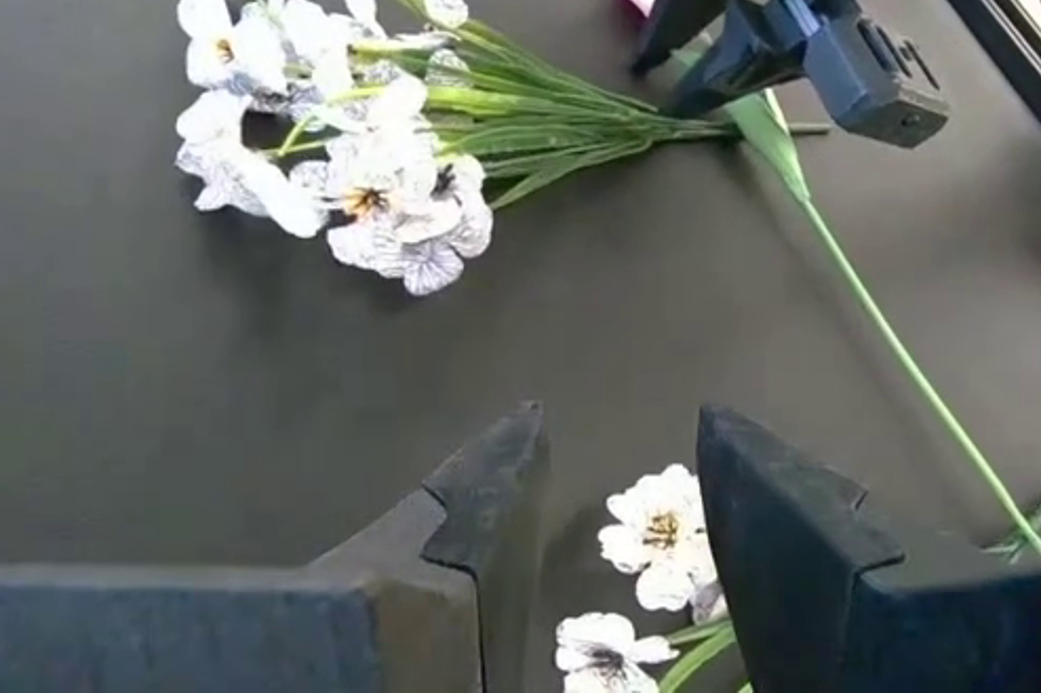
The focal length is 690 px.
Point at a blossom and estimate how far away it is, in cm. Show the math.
Position in the image: (599, 651)
Opposite edges: (557, 652), (675, 652)
Apparent size = 675 − 557 = 118 px
True size ≈ 3.7 cm
Distance from the camera = focal length × true size ÷ apparent size = 690 × 3.7 ÷ 118 = 21.6 cm
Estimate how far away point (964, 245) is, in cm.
39.3
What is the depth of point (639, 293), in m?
0.269
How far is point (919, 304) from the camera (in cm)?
35.1
